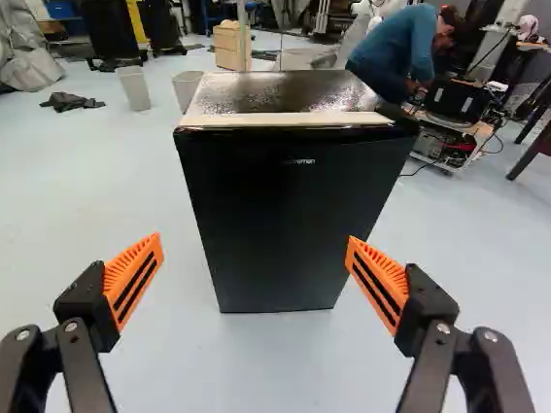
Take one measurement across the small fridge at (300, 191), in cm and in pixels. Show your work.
Real size ~ 44.5 cm
Edges: (189, 193), (390, 190)
Size in pixels = sqrt((390 - 189)**2 + (193 - 190)**2) = 201 px
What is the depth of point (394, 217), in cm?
130.3
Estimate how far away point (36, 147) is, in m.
1.923
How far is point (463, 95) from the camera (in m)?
1.308
